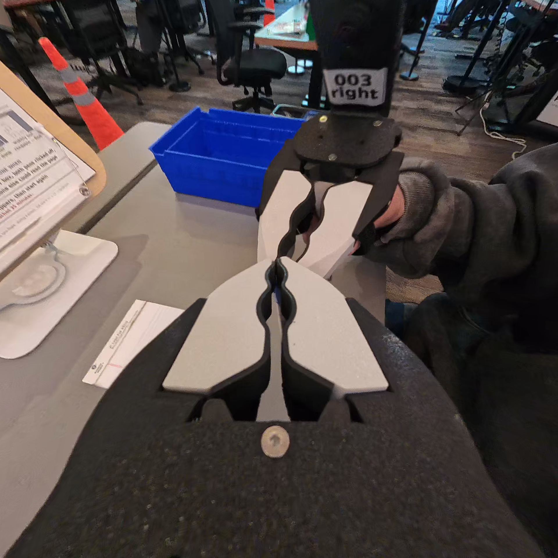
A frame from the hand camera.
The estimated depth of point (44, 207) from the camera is 0.301 m.
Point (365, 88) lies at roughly 0.153 m from the camera.
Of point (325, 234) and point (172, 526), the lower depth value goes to point (172, 526).
